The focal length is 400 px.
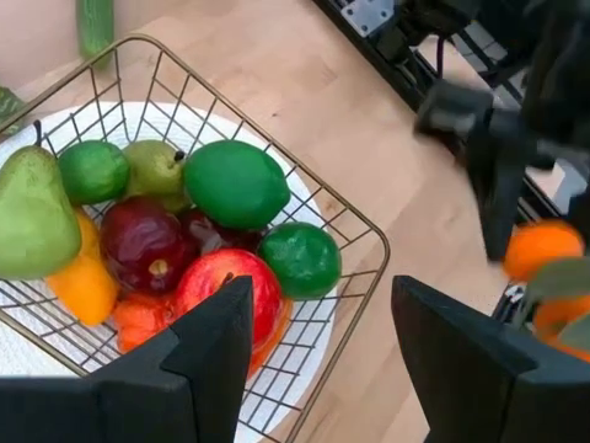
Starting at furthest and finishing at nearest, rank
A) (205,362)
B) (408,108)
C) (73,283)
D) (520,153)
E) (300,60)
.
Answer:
(408,108) → (300,60) → (73,283) → (520,153) → (205,362)

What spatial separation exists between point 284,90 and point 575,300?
0.392 metres

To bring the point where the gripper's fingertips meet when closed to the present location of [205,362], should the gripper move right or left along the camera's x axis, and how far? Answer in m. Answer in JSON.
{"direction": "left", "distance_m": 0.022}

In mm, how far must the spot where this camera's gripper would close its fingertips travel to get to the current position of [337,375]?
349

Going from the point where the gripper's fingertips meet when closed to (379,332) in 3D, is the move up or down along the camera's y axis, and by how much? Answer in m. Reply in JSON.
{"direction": "down", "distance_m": 0.108}

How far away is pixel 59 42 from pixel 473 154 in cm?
42.1

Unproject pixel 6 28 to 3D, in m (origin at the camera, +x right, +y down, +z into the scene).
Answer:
(-0.293, -0.195, 0.394)

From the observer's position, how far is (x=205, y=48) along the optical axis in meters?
0.482

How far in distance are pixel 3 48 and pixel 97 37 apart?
0.094 m

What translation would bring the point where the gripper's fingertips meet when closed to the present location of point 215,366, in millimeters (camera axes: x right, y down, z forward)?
(-21, 5, -40)

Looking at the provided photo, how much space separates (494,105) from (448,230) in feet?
1.086

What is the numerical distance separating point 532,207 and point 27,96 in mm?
681

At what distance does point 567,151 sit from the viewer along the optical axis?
0.251 m

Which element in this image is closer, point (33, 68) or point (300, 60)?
point (33, 68)

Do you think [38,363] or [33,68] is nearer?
[38,363]

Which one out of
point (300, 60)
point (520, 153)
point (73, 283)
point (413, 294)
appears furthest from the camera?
point (300, 60)

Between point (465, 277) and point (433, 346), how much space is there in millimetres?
502

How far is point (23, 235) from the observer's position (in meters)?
0.239

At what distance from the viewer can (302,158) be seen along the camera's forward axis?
0.489 metres

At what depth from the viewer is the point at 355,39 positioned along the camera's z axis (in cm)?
57.6

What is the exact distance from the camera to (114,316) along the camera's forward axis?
31.3cm

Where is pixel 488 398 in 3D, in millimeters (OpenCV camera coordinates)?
(31, 28, 63)

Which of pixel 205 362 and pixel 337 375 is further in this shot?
pixel 337 375

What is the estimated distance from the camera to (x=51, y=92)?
0.878 feet

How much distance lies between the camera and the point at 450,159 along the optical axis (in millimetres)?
594

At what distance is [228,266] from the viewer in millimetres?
281

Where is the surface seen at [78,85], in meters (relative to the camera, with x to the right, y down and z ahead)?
(-0.226, -0.142, 0.407)
